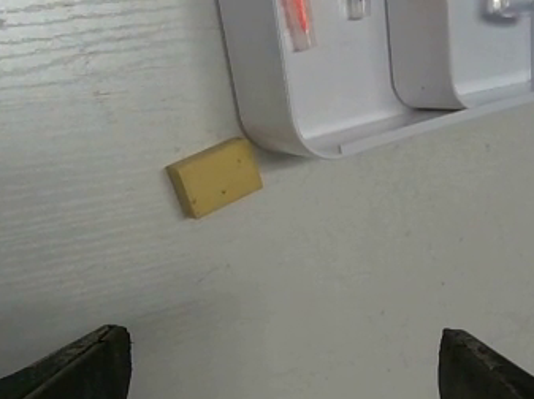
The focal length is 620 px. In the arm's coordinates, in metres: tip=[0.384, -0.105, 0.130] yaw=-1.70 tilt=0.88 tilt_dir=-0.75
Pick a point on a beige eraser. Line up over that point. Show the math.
Beige eraser: pixel (214, 178)
Where the gripper would land: (122, 264)
Error right in the picture ≈ 0.034 m
Error up in the picture ≈ 0.033 m
Picture right, in the arm's axes = (cos(yaw), sin(yaw)) = (cos(-1.70), sin(-1.70)) = (-0.129, -0.992)
Picture up, in the arm's axes = (-sin(yaw), cos(yaw)) = (0.992, -0.129)
Move = error right × picture right + error up × picture up = 0.034 × (-0.129, -0.992) + 0.033 × (0.992, -0.129) = (0.028, -0.038) m
Goal = tip + move = (0.384, -0.105) + (0.028, -0.038) = (0.412, -0.143) m
Length of the move = √(0.028² + (-0.038)²) = 0.047 m
Lined up to begin with (within 0.02 m)? 0.047 ≥ 0.02, so no
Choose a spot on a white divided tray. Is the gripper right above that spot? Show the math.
White divided tray: pixel (381, 79)
Where the gripper would land: (122, 264)
Error right in the picture ≈ 0.124 m
Error up in the picture ≈ 0.075 m
Picture right, in the arm's axes = (cos(yaw), sin(yaw)) = (cos(-1.70), sin(-1.70)) = (-0.129, -0.992)
Picture up, in the arm's axes = (-sin(yaw), cos(yaw)) = (0.992, -0.129)
Move = error right × picture right + error up × picture up = 0.124 × (-0.129, -0.992) + 0.075 × (0.992, -0.129) = (0.058, -0.133) m
Goal = tip + move = (0.384, -0.105) + (0.058, -0.133) = (0.442, -0.238) m
Length of the move = √(0.058² + (-0.133)²) = 0.145 m
Lined up (within 0.02 m)? 0.145 ≥ 0.02, so no
